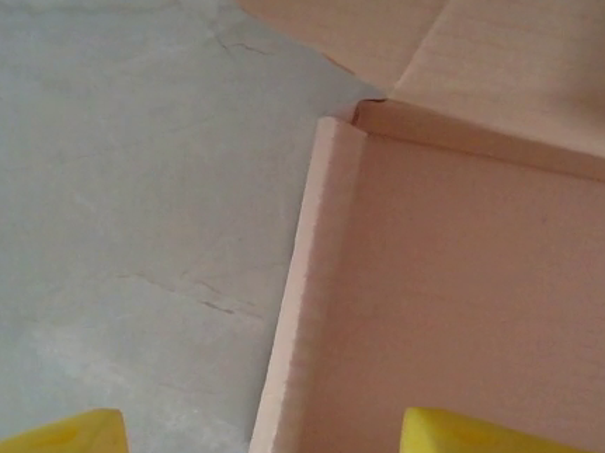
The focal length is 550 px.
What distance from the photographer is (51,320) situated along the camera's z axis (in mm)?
144

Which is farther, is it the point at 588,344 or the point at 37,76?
the point at 588,344

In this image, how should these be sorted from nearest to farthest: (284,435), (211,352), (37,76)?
(284,435), (37,76), (211,352)

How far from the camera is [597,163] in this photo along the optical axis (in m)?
0.141

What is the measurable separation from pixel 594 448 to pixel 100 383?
143 millimetres

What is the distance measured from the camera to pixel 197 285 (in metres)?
0.144

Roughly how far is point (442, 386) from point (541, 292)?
37 mm

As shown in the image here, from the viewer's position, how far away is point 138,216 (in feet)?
0.454

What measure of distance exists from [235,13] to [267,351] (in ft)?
0.286

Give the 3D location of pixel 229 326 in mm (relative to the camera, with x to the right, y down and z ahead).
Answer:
(-20, 27, 148)

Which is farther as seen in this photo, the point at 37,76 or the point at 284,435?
the point at 37,76

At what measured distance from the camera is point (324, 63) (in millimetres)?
132

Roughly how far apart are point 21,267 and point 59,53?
56 millimetres

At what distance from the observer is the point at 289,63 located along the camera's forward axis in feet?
0.432

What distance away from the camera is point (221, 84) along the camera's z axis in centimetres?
13.2

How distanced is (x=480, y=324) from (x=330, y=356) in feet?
0.136

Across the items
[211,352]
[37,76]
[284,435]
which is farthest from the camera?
[211,352]

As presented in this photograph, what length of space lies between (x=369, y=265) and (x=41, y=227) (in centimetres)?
8.6

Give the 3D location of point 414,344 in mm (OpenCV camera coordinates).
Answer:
(30, 32, 153)

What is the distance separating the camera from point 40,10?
0.124 m

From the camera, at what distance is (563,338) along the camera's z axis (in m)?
0.155

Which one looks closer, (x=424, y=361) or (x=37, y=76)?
(x=37, y=76)

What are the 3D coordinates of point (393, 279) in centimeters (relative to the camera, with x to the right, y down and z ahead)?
(2.4, 1.4, 14.7)
